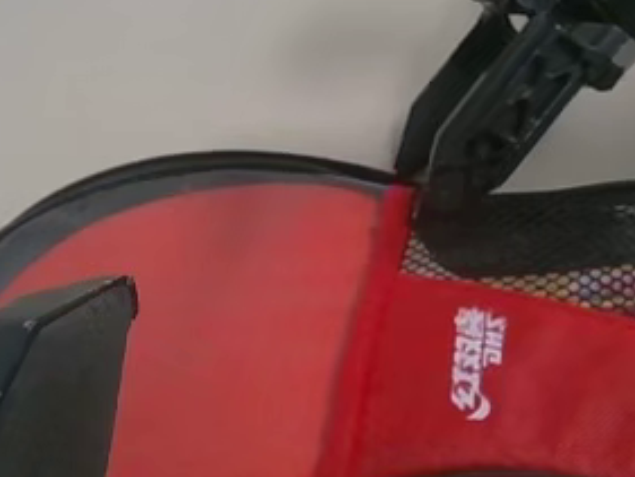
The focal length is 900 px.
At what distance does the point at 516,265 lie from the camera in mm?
304

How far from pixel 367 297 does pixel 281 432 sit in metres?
0.056

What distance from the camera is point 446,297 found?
0.295 metres

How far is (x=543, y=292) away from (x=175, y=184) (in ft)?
0.507

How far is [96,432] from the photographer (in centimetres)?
9.0

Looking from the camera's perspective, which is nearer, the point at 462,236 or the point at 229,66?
the point at 462,236

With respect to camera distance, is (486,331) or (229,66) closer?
(486,331)

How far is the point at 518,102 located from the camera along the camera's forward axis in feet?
0.989

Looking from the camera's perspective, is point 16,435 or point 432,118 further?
point 432,118

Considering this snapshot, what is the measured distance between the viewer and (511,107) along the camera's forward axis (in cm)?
30.2

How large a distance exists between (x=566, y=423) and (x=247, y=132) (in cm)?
21.7

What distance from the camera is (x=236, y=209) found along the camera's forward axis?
350mm

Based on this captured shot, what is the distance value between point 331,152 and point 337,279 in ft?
0.320

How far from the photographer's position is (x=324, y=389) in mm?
282

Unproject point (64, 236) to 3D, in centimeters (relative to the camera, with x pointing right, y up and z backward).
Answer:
(-9.7, 0.1, -35.0)

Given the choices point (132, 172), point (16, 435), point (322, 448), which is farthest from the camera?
point (132, 172)

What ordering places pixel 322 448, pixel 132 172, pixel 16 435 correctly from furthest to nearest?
pixel 132 172
pixel 322 448
pixel 16 435

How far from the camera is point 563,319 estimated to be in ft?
0.917

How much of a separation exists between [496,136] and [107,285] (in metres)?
0.228

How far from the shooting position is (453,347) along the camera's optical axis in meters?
0.280

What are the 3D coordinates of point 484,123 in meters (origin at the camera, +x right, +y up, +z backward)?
(0.058, 0.039, -0.303)

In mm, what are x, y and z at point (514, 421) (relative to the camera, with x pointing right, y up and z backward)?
(58, -53, -259)

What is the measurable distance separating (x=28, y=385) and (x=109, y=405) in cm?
2.4
